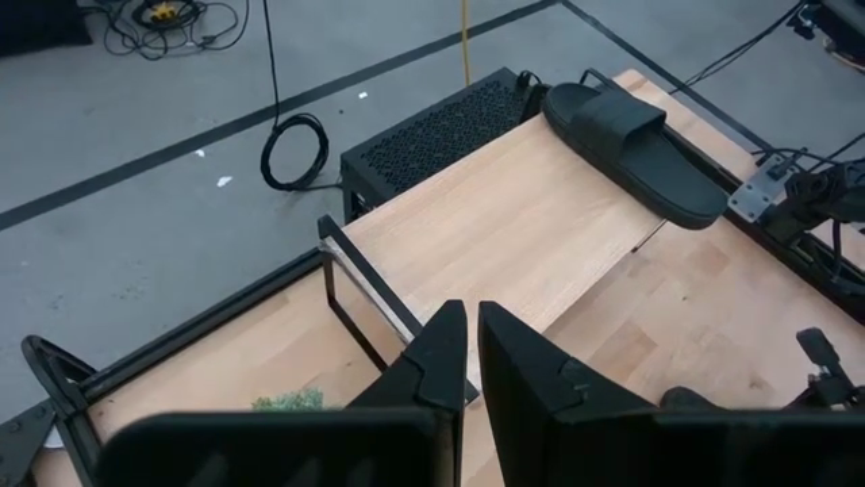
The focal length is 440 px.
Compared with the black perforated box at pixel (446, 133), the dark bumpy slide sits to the right in the photo.
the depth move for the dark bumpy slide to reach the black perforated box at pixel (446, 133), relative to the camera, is farther
